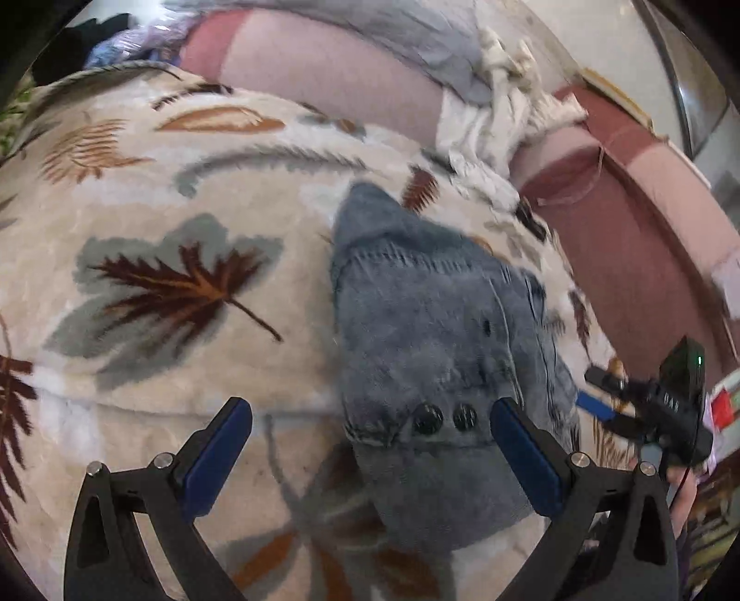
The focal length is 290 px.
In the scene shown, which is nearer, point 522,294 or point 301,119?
point 522,294

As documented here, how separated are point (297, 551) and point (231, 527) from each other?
33 millimetres

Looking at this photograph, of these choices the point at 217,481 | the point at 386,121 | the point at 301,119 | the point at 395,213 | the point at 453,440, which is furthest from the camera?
the point at 386,121

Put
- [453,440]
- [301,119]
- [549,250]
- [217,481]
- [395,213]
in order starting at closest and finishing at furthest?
[217,481] → [453,440] → [395,213] → [301,119] → [549,250]

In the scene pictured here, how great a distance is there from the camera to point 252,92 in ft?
1.069

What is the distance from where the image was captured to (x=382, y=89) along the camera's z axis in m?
0.388

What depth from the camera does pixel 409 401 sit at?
12.2 cm

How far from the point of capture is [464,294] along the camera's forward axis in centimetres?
16.2

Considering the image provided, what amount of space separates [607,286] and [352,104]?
720mm

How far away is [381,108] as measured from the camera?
0.413 meters

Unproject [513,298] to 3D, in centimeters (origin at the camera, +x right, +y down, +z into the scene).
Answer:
(10.1, -1.4, 18.0)

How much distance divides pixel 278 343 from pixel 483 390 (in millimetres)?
113

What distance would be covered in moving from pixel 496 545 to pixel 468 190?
0.528 m

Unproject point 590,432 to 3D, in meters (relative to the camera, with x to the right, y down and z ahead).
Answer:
(0.298, 0.154, 0.271)

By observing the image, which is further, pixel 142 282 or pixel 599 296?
pixel 599 296

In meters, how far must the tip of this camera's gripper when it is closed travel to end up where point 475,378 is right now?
0.054

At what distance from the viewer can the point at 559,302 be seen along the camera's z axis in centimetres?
43.2

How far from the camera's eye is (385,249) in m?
0.165

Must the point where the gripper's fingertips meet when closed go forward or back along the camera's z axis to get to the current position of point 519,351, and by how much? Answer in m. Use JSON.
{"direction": "forward", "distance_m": 0.023}

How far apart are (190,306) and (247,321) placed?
36mm

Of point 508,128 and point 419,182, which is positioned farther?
point 508,128

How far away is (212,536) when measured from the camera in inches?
3.26

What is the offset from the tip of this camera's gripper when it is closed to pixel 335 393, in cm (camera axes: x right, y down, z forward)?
(-1.8, 0.7, 2.3)

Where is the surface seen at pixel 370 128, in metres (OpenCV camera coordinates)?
(0.003, -0.334, 0.418)

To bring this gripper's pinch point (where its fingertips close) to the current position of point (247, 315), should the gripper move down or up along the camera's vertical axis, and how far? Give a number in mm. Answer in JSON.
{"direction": "up", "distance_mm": 36}

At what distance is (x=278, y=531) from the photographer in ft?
0.325

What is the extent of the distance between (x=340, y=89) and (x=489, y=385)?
0.504m
